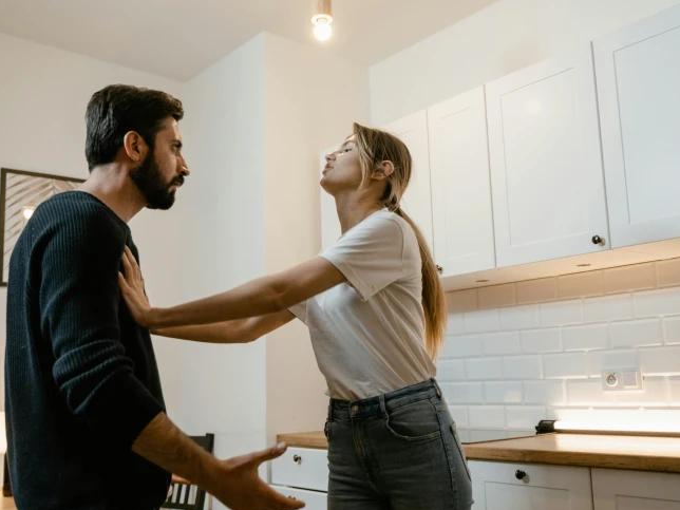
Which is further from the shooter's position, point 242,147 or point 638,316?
point 242,147

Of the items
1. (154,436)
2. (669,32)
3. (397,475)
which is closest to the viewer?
(154,436)

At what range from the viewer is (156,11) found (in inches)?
128

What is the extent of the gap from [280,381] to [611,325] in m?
1.43

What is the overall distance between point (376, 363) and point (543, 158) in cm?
131

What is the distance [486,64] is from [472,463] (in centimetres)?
184

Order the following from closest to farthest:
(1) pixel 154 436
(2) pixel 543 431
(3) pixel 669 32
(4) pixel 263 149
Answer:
(1) pixel 154 436
(3) pixel 669 32
(2) pixel 543 431
(4) pixel 263 149

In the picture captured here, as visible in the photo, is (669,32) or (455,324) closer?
(669,32)

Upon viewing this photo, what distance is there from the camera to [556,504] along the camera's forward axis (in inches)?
79.7

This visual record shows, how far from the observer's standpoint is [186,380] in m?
3.66

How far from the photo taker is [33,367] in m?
1.10

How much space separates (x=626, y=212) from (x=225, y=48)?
2.24m

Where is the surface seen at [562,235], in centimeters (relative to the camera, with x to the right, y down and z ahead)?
(76, -7, 242)

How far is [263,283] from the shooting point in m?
1.42

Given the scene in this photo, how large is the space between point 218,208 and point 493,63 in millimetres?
1521

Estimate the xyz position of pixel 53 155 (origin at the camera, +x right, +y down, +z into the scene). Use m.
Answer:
(-1.43, -0.50, 3.53)

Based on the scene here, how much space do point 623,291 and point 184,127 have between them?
8.24 feet

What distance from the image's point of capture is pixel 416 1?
10.4ft

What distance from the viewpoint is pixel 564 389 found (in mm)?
2713

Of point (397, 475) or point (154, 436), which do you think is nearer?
point (154, 436)

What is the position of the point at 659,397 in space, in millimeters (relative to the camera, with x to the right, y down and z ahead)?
(1110, 495, 2441)

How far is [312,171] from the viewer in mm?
3495

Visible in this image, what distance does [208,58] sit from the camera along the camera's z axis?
3.75 m
